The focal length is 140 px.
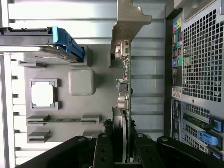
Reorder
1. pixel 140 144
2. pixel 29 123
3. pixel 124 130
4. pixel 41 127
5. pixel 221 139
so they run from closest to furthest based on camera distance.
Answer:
pixel 140 144
pixel 124 130
pixel 221 139
pixel 29 123
pixel 41 127

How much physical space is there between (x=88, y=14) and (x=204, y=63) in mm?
237

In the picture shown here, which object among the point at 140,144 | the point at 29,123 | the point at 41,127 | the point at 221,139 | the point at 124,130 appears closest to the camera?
the point at 140,144

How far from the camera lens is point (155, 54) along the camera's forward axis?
29.2cm

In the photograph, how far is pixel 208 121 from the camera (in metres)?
0.178

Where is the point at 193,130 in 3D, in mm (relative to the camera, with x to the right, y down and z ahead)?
(144, 79, 240)

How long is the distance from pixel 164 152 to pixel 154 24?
0.265m

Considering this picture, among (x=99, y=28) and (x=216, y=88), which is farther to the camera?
(x=99, y=28)

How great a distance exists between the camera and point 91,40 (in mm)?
292

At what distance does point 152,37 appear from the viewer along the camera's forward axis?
29.0cm

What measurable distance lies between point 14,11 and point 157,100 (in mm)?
362

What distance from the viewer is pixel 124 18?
0.319 feet

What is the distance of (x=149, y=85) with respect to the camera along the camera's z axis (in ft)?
0.972

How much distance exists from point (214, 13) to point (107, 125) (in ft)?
0.600

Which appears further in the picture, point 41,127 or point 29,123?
point 41,127

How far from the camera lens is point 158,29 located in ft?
0.947

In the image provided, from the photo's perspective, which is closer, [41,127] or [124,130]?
[124,130]

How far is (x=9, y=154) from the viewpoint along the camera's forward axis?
1.008ft

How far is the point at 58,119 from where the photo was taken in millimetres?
291

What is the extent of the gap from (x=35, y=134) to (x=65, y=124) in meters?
0.064

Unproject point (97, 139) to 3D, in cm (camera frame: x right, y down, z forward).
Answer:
(-1.1, 4.1, 10.5)

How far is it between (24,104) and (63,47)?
219mm

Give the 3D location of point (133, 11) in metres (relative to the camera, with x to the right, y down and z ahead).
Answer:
(0.016, -0.052, 0.097)
